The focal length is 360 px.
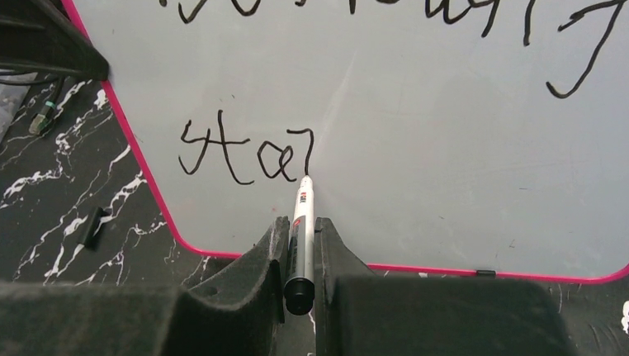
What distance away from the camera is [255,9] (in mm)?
180

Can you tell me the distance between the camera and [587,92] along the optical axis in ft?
0.575

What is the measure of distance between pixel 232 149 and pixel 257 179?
0.092 ft

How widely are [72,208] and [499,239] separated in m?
0.411

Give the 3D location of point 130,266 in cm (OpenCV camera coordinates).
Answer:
(-17.3, 8.3, 33.7)

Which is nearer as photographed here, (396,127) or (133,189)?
(396,127)

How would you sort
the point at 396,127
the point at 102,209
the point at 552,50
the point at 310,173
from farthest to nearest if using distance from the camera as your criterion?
the point at 102,209 > the point at 310,173 > the point at 396,127 > the point at 552,50

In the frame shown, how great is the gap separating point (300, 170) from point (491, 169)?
0.119 metres

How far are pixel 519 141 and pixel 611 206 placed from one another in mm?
77

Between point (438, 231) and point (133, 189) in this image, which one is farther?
point (133, 189)

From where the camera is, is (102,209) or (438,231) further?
(102,209)

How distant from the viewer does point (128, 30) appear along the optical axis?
198 mm

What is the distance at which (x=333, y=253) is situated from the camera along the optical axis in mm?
98

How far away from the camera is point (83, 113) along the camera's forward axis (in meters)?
0.462

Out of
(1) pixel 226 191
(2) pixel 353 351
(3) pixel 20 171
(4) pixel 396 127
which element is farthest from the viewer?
(3) pixel 20 171

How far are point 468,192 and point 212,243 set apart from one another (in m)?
0.204

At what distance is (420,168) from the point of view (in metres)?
0.221

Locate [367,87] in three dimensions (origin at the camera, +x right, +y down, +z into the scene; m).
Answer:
(0.029, -0.049, 0.195)

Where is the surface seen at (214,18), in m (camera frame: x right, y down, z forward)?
(-0.052, -0.082, 0.186)

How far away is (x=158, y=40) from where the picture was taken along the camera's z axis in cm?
19.9

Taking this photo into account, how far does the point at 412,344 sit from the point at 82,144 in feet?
1.636

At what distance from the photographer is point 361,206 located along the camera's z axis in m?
0.249

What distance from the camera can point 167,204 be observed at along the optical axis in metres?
0.280
